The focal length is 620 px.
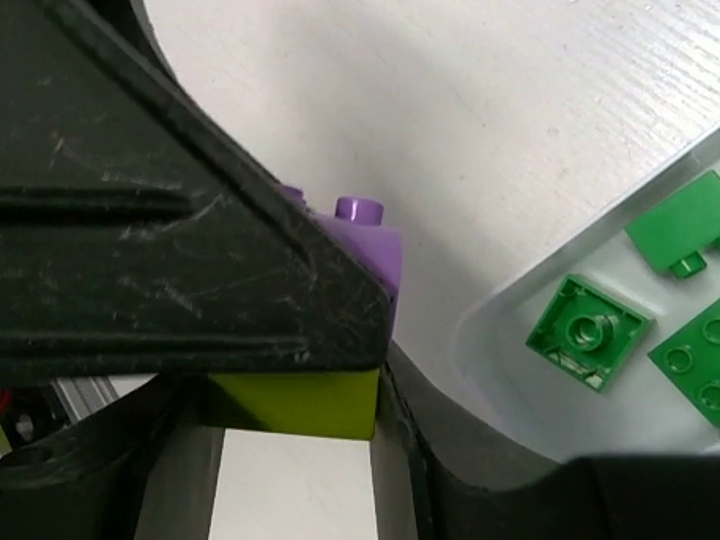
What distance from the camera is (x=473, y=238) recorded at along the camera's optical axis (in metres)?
0.279

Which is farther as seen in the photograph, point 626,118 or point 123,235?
point 626,118

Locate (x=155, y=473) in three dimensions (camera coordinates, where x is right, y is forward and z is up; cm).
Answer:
(-2.6, 7.7, -2.6)

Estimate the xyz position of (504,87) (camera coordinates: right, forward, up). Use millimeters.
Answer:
(63, 272, 79)

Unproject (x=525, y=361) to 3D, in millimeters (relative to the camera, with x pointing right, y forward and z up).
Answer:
(69, 262, -38)

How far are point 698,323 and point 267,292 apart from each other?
0.187 meters

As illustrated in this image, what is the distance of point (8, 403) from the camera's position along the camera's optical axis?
483 mm

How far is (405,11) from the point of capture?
0.986 feet

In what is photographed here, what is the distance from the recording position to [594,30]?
9.94 inches

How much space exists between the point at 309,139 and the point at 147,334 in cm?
25.8

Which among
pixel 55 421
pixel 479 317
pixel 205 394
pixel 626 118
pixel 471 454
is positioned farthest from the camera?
pixel 55 421

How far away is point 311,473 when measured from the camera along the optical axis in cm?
32.6

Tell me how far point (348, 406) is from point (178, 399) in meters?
0.034

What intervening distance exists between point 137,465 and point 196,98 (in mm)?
343

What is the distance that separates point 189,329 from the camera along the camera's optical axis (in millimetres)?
87

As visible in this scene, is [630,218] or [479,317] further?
[479,317]

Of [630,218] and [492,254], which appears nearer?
[630,218]

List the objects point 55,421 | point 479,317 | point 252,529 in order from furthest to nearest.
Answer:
point 55,421
point 252,529
point 479,317

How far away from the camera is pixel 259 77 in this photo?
35.3 centimetres

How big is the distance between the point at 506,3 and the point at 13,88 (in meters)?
0.238

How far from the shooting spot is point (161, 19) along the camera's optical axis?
1.321 feet

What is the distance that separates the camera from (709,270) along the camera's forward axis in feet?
0.741

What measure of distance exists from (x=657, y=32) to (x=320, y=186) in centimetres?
16.6
